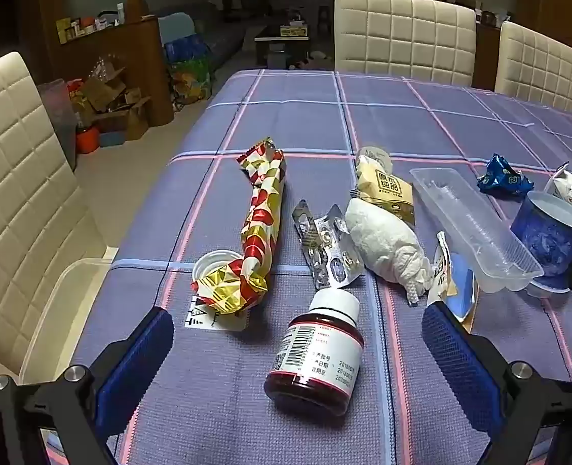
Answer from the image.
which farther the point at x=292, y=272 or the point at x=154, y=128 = the point at x=154, y=128
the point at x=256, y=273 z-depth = 17.8cm
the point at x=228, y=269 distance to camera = 20.6cm
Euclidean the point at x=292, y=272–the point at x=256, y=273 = 5.6cm
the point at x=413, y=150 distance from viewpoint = 35.5cm
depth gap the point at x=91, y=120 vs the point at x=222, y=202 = 157.8cm
